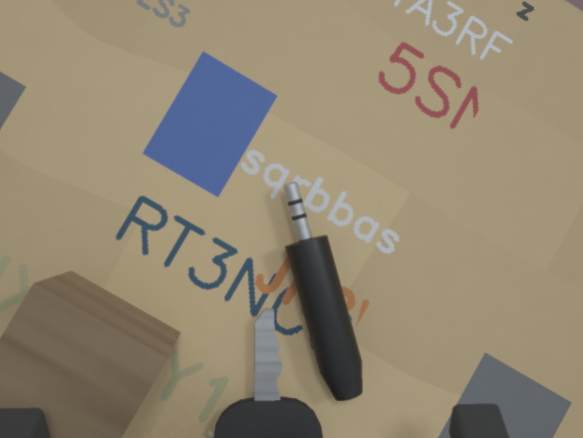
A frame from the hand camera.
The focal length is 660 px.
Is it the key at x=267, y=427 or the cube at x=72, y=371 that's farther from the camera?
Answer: the key
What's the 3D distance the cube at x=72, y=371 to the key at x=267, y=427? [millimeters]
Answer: around 50 mm
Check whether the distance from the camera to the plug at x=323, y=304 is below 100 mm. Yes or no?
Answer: no
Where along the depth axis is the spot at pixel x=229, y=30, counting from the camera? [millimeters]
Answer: around 158 mm
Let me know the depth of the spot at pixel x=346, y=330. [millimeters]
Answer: around 151 mm
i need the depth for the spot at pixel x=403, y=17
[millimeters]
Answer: around 161 mm
